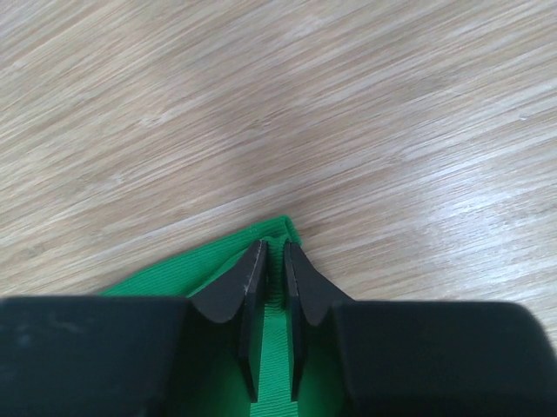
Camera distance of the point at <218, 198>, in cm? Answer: 15.9 centimetres.
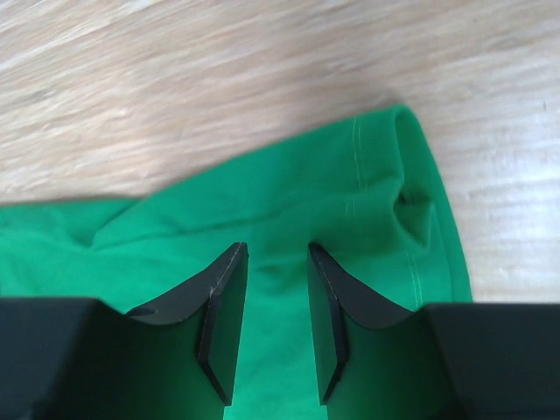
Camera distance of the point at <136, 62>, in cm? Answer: 17.1 centimetres.
